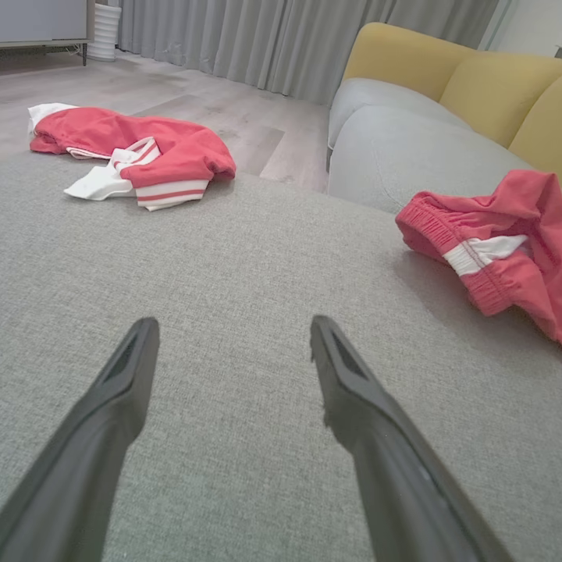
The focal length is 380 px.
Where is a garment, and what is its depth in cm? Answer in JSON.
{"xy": [147, 168], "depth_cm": 29.7}
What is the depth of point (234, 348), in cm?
20.7
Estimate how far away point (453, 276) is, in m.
0.313
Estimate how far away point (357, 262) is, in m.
0.299
